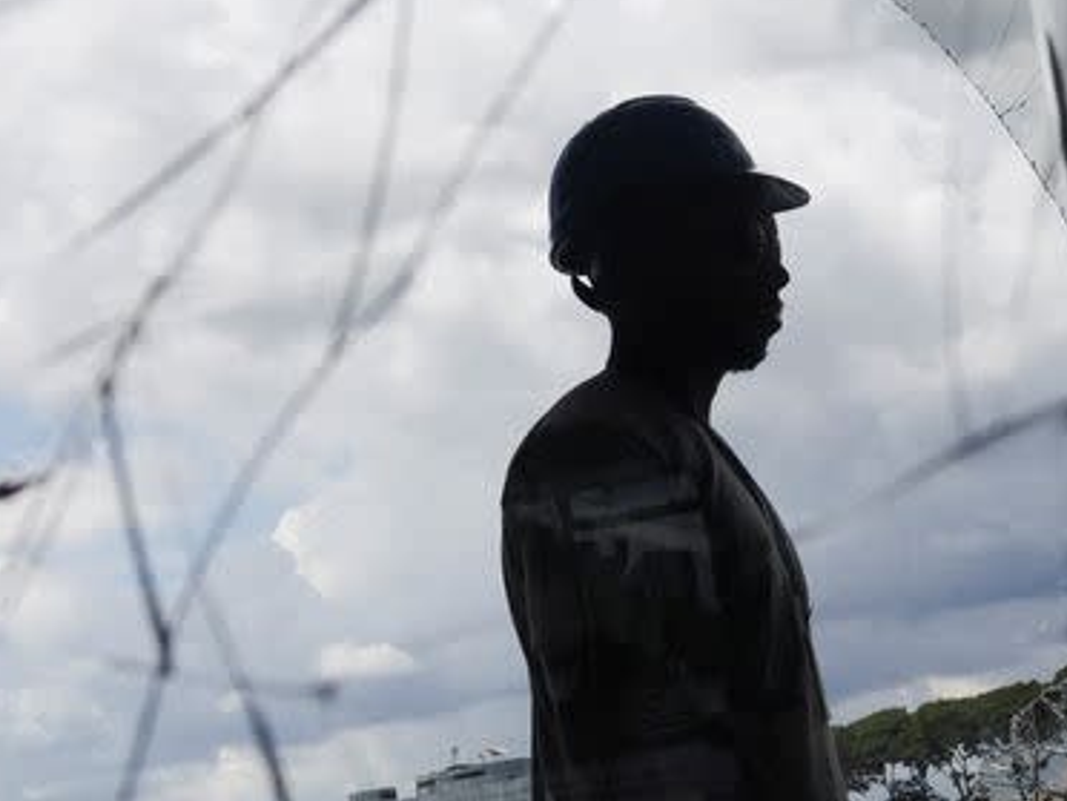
Can you tell how far the hard hat near (649, 170) is from the camera, in m? Tell me briefly.
Answer: It's roughly 3.56 meters from the lens.
